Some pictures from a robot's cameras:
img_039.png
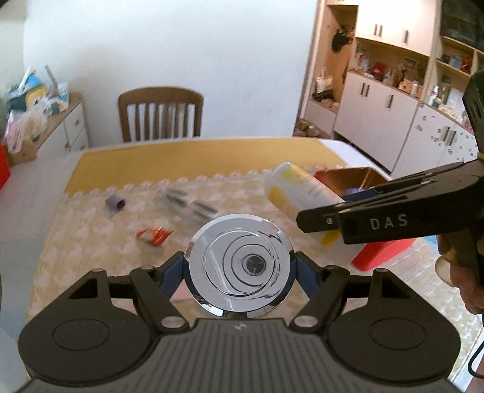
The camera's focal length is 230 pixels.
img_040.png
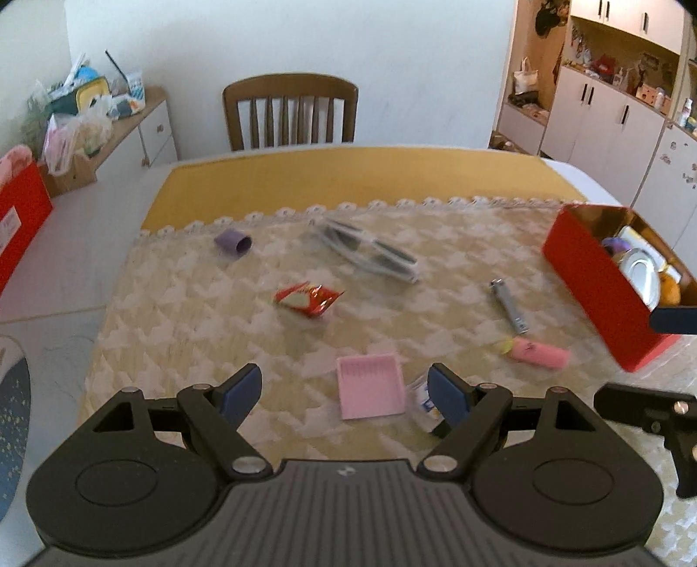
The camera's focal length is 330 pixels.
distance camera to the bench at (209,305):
25 centimetres
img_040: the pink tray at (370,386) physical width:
4 centimetres
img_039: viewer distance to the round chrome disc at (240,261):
13 centimetres
